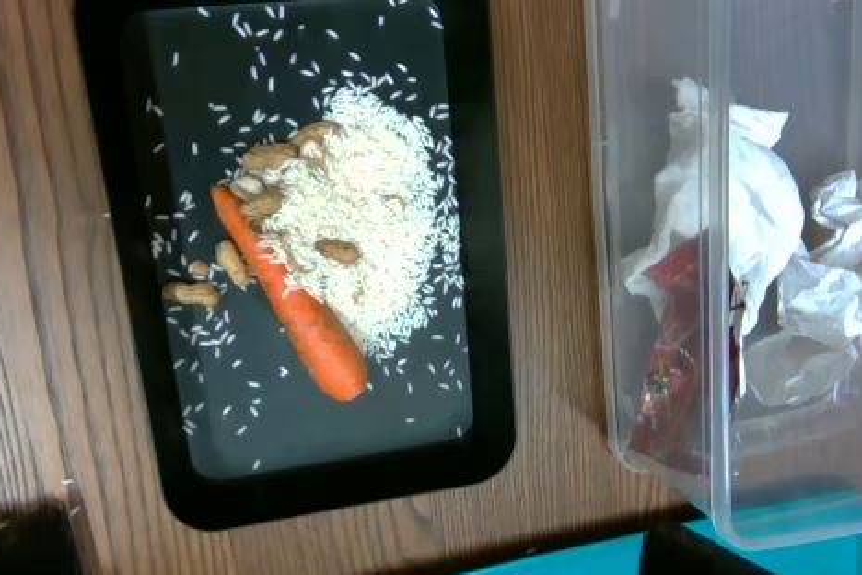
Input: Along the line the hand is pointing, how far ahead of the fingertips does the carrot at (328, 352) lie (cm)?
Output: Moving straight along its axis, the tool tip reaches the level of the carrot after 20.5 cm.
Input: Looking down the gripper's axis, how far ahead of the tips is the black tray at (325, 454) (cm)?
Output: For the fingertips to be even with the black tray, the arm must advance 21.0 cm.
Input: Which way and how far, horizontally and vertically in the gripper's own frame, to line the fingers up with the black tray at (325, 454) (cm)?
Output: To center the black tray at (325, 454) on the tool axis, the gripper moves 1.9 cm to the left and 14.3 cm down.
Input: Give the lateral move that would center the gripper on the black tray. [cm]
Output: The TCP must translate sideways to align with the black tray, by 1.9 cm to the left.
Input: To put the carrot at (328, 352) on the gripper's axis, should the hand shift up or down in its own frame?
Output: In the end effector's frame, pointing straight at the carrot at (328, 352) requires the gripper to move down.
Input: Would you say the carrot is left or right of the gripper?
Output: To center on the carrot, the arm must translate left.
